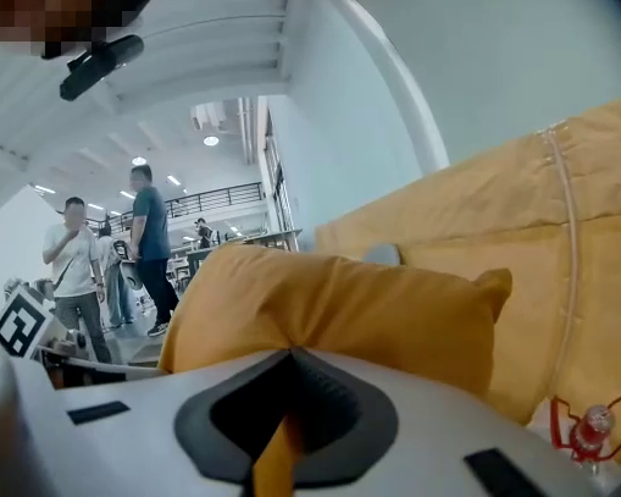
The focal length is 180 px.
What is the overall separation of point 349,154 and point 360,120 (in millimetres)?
223

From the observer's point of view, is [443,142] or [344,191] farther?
[344,191]

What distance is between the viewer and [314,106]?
135.6 centimetres

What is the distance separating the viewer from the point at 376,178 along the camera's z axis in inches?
35.62

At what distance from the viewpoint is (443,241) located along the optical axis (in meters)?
0.56

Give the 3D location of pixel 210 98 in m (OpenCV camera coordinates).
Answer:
(-1.032, -1.666, 1.521)

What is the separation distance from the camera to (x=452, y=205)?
51.2cm

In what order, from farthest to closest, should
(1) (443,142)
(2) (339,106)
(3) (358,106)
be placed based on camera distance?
1. (2) (339,106)
2. (3) (358,106)
3. (1) (443,142)

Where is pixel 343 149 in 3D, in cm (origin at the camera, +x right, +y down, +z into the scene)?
(22.4, -64.6, 113.6)

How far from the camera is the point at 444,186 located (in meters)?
0.52

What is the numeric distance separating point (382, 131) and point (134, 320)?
3.61 meters

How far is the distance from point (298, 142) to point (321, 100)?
747mm

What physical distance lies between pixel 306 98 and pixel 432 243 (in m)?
1.63

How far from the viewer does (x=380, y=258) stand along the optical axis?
2.752 feet

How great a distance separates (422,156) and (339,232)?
2.392 feet

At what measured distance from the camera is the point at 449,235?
0.54 metres

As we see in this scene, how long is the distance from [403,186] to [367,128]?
1.257ft

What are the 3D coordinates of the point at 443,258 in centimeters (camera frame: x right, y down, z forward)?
(45.7, 2.8, 57.1)

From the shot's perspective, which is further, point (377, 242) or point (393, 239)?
point (377, 242)

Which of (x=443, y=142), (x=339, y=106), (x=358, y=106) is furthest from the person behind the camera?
(x=339, y=106)

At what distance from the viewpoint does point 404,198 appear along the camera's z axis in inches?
27.65

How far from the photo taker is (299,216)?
2.48 m
